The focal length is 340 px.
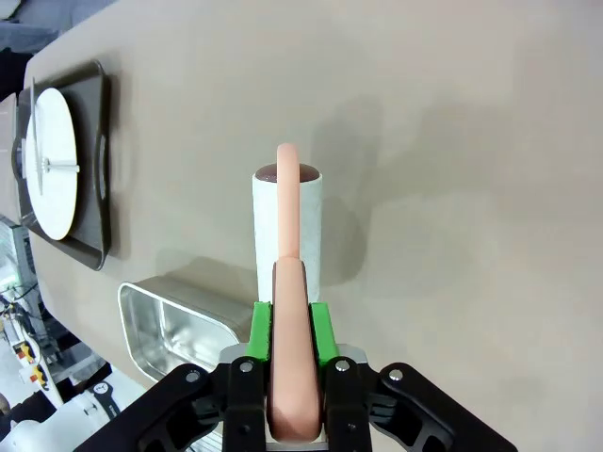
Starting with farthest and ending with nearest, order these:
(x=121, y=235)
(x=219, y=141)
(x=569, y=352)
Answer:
1. (x=121, y=235)
2. (x=219, y=141)
3. (x=569, y=352)

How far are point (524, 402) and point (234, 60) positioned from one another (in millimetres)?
403

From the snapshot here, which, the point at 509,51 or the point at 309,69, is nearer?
the point at 509,51

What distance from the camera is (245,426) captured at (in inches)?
3.08

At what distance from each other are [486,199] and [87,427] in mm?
830

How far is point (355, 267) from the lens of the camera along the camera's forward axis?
276 millimetres

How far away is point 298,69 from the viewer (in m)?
0.259

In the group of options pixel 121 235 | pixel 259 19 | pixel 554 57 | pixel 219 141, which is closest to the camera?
pixel 554 57

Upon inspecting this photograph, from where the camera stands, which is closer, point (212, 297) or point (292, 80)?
point (292, 80)

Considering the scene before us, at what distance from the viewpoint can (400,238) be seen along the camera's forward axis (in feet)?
0.833

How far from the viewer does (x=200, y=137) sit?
31.9 centimetres

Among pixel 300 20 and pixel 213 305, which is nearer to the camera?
pixel 300 20

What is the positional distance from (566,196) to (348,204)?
169 mm

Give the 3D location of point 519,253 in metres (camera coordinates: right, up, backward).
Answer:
(0.158, -0.016, -0.215)

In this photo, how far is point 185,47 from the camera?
1.000 feet

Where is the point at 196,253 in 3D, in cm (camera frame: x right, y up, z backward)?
(-11.3, -2.3, -35.5)

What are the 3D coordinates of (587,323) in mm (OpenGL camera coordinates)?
(224, -72, -195)

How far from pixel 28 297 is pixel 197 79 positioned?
1.726 metres

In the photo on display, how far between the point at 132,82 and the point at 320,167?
0.868ft

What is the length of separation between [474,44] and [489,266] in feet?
0.532

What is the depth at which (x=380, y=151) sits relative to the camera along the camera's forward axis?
24.6cm

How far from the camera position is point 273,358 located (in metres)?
0.113

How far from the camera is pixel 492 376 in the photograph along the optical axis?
24.0 cm
